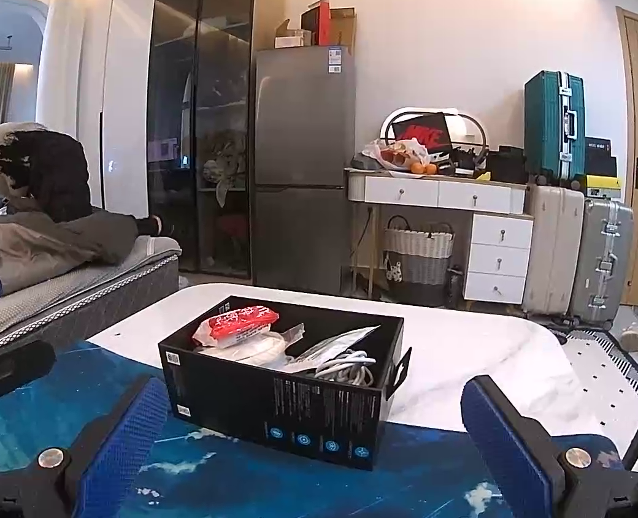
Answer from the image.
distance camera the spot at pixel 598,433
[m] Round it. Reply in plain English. That's 0.3 m.
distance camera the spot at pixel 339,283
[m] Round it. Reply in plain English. That's 2.5 m.
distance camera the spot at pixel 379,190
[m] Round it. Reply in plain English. That's 2.3 m.
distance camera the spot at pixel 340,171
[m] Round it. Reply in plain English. That's 2.2 m.
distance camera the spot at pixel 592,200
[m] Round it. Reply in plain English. That's 1.8 m.
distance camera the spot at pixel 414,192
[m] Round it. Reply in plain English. That's 2.2 m.
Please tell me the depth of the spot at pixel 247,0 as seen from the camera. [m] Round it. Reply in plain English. Approximately 2.1 m.
